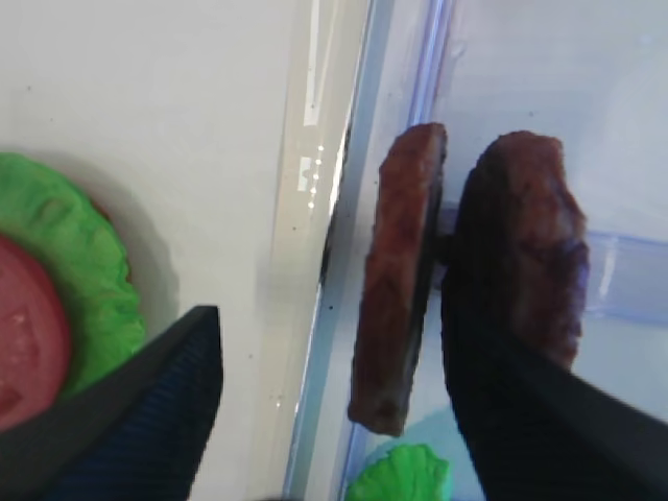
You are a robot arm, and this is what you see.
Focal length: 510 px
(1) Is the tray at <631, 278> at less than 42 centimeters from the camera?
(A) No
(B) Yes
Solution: (B)
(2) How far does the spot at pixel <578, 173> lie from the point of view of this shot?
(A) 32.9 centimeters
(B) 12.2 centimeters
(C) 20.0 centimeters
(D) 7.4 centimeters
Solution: (C)
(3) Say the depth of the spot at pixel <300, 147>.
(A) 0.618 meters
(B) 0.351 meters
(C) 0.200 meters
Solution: (C)
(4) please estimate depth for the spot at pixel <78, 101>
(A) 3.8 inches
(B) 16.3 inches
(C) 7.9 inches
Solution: (C)
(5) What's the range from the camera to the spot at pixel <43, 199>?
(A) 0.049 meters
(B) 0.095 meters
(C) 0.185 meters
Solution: (C)
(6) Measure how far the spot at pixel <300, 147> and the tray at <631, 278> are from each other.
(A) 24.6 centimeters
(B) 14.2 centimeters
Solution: (B)
